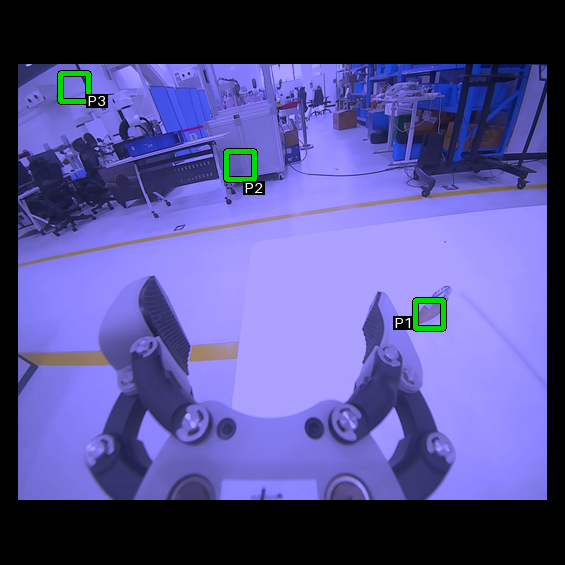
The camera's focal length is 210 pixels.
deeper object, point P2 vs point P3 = point P3
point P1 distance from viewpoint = 0.30 metres
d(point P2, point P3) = 5.12 metres
